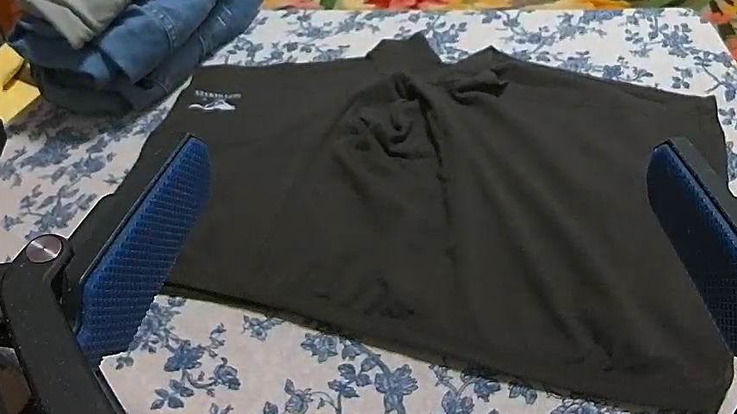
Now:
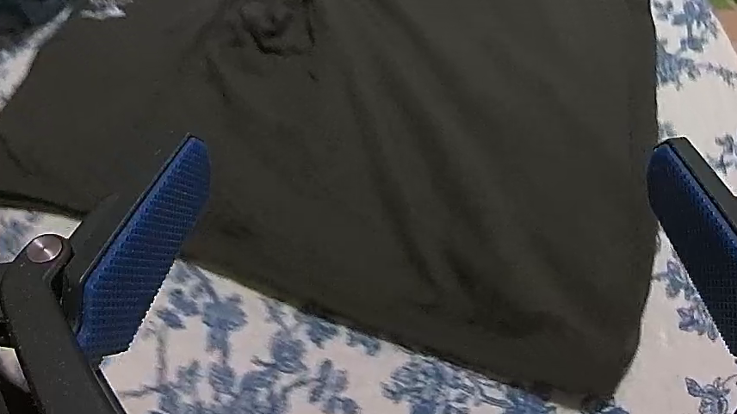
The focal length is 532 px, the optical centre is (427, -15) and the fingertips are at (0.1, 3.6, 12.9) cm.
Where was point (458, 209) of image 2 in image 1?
[588, 286]
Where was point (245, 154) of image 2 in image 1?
[395, 246]
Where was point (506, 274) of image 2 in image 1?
[631, 331]
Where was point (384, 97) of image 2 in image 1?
[511, 197]
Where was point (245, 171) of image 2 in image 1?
[399, 261]
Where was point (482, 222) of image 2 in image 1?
[607, 294]
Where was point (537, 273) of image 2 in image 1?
[652, 329]
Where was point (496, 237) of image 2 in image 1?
[618, 305]
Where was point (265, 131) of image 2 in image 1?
[407, 225]
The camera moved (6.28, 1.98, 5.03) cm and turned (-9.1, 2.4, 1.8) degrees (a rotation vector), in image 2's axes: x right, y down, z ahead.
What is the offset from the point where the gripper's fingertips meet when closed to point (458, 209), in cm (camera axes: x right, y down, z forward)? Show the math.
In image 1: (588, 286)
Lens distortion: too large to triangulate
Estimated depth ~ 20.5 cm
Right of the camera ~ 1.3 cm
Down from the camera ~ 9.2 cm
Offset = (right, down, depth) - fingertips = (1.3, 9.2, 20.5) - (0.1, 3.6, 12.9) = (1.2, 5.6, 7.6) cm
Would closing now pinch that exact spot? no
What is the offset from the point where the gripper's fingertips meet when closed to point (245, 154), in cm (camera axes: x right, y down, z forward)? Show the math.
In image 1: (395, 246)
Lens distortion: too large to triangulate
Estimated depth ~ 23.7 cm
Right of the camera ~ -8.8 cm
Down from the camera ~ 8.2 cm
Offset = (right, down, depth) - fingertips = (-8.8, 8.2, 23.7) - (0.1, 3.6, 12.9) = (-8.9, 4.6, 10.8) cm
Would closing now pinch that exact spot? no
